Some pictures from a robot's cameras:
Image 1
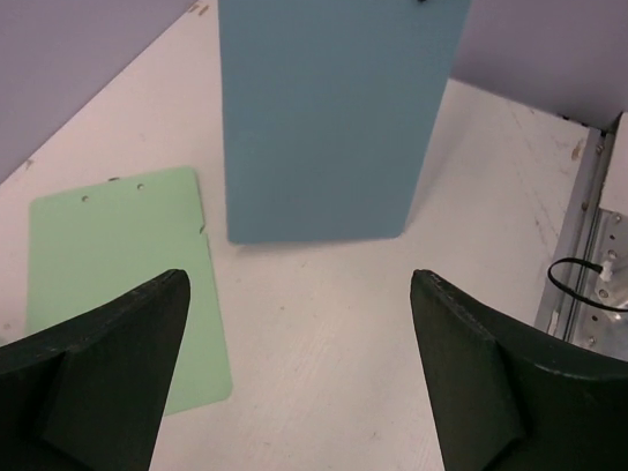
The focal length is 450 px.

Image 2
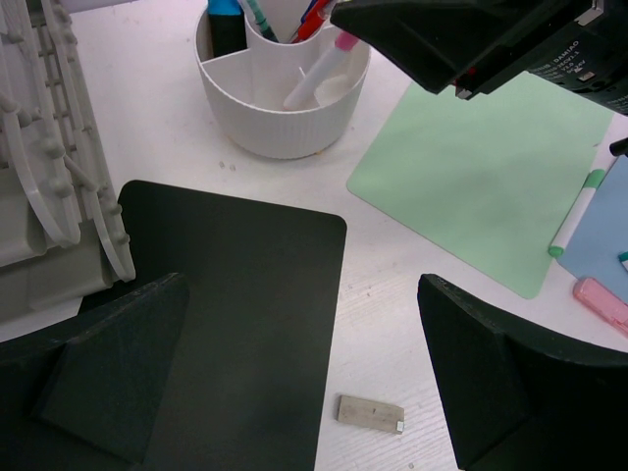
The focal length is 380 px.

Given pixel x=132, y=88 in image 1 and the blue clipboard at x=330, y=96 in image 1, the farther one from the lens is pixel x=132, y=88 in image 1.
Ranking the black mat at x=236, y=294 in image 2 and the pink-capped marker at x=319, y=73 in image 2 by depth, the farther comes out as the black mat.
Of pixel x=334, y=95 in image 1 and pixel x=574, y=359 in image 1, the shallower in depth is pixel x=574, y=359 in image 1.
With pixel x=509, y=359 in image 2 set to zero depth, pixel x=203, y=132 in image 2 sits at 31cm.
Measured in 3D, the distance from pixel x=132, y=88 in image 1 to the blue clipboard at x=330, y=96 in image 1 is 43cm.
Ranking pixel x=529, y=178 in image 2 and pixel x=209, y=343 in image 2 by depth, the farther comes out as pixel x=529, y=178 in image 2.
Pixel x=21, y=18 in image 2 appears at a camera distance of 28cm.
